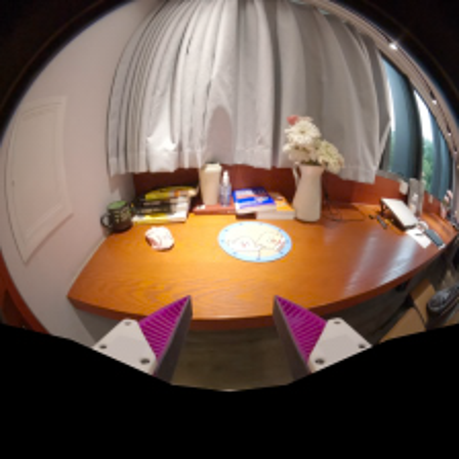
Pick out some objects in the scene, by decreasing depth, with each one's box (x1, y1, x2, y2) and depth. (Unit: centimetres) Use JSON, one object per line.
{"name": "book", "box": [234, 186, 277, 215], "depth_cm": 69.1}
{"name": "book", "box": [193, 197, 236, 215], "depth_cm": 68.8}
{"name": "book", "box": [143, 186, 199, 201], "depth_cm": 66.3}
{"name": "clear plastic bottle", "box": [219, 170, 232, 207], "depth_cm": 66.0}
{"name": "book", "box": [256, 191, 295, 219], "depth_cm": 64.7}
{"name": "book", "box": [133, 197, 191, 207], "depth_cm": 64.4}
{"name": "book", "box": [131, 211, 189, 225], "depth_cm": 62.4}
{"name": "white pitcher vase", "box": [293, 164, 324, 221], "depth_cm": 61.3}
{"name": "round blue placemat", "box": [217, 221, 293, 262], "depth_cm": 53.3}
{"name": "dark green mug", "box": [100, 201, 133, 232], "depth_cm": 53.2}
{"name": "crumpled white cloth", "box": [145, 227, 174, 250], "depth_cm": 48.6}

